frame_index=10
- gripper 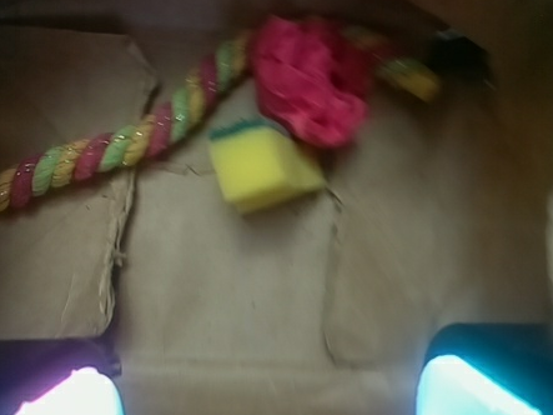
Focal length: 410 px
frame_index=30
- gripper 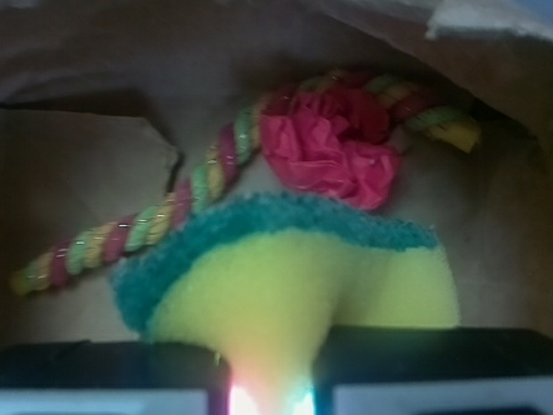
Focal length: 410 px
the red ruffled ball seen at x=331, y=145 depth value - 0.163 meters
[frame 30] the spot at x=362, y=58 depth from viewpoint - 0.184 meters
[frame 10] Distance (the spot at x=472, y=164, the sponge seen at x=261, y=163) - 0.117 meters
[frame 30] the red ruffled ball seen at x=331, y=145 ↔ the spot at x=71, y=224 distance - 0.136 meters
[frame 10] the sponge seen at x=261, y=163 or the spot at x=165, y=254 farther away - The spot at x=165, y=254
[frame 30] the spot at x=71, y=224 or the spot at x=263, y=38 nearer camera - The spot at x=263, y=38
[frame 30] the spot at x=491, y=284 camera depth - 0.192 meters
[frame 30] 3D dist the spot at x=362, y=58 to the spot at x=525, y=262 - 0.116 meters
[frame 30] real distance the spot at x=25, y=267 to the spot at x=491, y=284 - 0.225 meters
